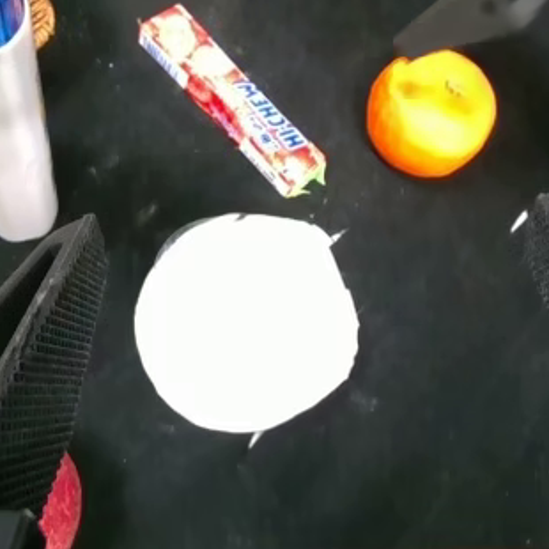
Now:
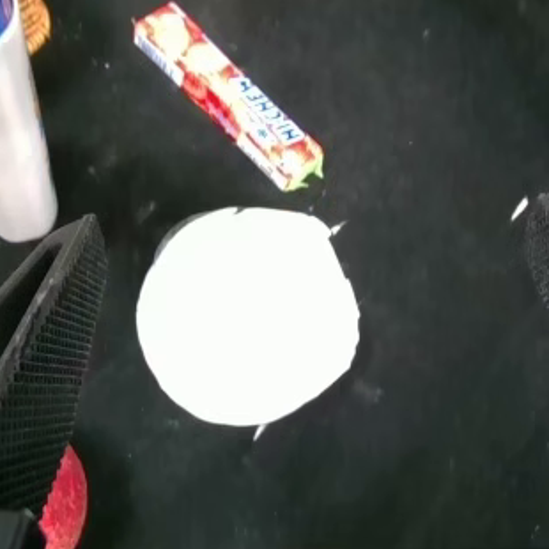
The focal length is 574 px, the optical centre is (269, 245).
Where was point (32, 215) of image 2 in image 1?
[33, 214]
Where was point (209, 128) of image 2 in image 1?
[213, 132]
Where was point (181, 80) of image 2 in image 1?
[185, 83]
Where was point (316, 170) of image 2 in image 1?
[318, 178]
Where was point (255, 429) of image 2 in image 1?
[251, 436]
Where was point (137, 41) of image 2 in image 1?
[142, 42]
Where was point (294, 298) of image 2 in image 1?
[294, 306]
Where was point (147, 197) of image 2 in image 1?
[148, 199]
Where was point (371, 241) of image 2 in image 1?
[371, 250]
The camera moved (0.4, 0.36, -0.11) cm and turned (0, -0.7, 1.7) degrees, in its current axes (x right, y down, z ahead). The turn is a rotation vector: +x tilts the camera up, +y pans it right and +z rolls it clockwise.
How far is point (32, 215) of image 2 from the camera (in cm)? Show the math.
Match in image 1: (33, 214)
Lens distortion: small
With the camera's turn undone = (33, 214) rotated by (0, 0.7, -1.7) degrees = (40, 221)
Disparity in x = 40 - 32 = 8 px, too small to triangulate
Estimated depth ~ 25.9 cm
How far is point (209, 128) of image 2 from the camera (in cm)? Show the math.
Match in image 1: (213, 132)
Lens distortion: small
With the camera's turn undone = (213, 132) rotated by (0, 0.7, -1.7) degrees = (217, 134)
Disparity in x = 217 - 209 = 8 px, too small to triangulate
Estimated depth ~ 32.8 cm
